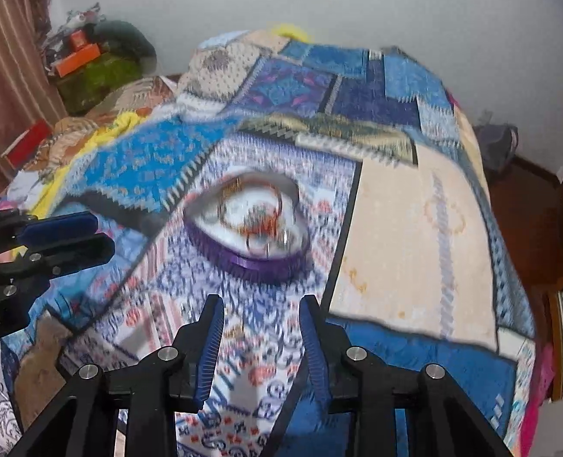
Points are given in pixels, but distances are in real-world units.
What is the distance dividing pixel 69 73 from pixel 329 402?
1821 millimetres

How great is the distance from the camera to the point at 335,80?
59.1 centimetres

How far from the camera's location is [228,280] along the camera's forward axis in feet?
0.649

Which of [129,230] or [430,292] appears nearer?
[430,292]

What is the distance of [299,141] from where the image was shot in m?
0.322

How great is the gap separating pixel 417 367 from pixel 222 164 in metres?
0.274

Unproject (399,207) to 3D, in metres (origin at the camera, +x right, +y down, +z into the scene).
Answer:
(0.124, -0.022, 0.261)

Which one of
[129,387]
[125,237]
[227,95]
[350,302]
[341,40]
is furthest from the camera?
[341,40]

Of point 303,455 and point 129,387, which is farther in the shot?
point 303,455

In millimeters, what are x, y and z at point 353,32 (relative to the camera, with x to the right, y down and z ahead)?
(401, -1028, 1091)

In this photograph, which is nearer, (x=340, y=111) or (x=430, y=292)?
(x=430, y=292)

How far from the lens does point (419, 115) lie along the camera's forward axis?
51.2 centimetres

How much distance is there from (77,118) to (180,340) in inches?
47.46

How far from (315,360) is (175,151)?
1.105ft

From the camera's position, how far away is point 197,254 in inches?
8.32

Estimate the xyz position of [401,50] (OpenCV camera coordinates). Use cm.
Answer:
(38.6, -55.1, 63.4)

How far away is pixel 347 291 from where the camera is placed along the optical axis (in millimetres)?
198

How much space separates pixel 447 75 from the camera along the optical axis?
3.581ft

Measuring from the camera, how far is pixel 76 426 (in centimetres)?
3.5

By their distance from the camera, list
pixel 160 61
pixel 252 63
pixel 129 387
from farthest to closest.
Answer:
pixel 160 61
pixel 252 63
pixel 129 387

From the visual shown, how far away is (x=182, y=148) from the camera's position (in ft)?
1.131

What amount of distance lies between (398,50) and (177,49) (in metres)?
1.379

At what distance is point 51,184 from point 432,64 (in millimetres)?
1693
